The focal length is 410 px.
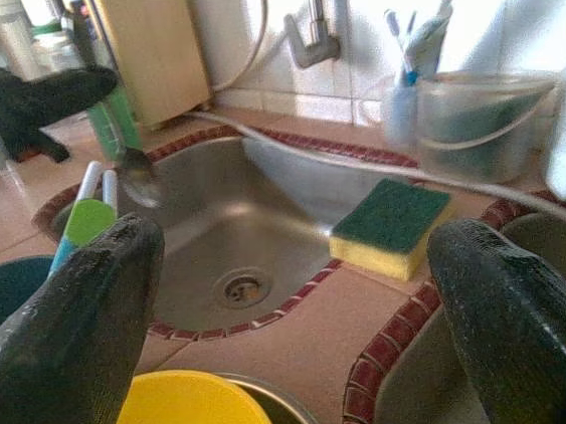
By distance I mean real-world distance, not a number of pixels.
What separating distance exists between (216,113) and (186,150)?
0.127 meters

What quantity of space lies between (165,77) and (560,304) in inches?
27.35

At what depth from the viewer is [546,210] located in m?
0.344

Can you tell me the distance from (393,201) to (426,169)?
82 millimetres

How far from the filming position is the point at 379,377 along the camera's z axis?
24.3 cm

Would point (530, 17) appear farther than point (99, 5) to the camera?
No

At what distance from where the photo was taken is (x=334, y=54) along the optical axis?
54.3 centimetres

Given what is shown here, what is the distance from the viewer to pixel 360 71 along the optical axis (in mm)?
542

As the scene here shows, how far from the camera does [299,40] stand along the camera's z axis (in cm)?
50.5

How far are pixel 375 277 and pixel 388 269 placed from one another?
0.038 ft

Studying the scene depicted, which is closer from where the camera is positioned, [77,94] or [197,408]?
[197,408]

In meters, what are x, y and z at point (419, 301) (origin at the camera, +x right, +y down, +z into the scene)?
(0.094, 0.062, 0.282)

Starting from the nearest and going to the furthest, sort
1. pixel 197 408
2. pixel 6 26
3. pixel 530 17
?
pixel 197 408, pixel 530 17, pixel 6 26

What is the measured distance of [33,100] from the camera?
0.266 metres

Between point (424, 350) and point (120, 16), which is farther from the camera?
point (120, 16)

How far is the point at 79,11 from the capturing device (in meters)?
0.633

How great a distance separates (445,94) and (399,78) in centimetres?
8.4

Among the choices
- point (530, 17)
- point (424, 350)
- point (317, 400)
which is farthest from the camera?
point (530, 17)

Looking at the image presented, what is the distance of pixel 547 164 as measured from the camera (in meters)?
0.358

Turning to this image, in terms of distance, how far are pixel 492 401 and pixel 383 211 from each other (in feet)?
0.884

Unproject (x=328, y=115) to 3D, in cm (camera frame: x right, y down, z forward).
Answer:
(6.8, -14.6, 61.1)

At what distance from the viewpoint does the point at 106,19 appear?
585 mm

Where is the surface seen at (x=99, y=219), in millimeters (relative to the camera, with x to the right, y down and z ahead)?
(-99, 4, 214)
